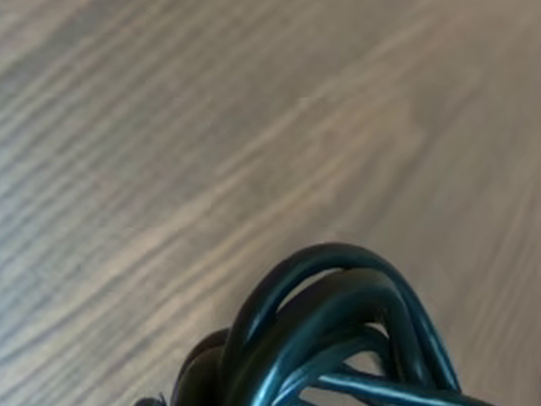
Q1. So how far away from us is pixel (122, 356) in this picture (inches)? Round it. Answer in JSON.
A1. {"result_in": 11}

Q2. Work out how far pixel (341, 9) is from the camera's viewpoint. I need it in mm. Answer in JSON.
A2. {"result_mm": 422}

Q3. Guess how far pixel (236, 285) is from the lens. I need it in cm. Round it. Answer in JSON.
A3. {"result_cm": 33}

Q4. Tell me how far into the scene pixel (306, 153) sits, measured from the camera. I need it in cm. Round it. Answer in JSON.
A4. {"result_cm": 38}

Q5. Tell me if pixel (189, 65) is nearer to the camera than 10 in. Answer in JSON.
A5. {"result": false}

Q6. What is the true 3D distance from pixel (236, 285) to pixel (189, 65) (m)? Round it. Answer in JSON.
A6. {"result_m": 0.12}

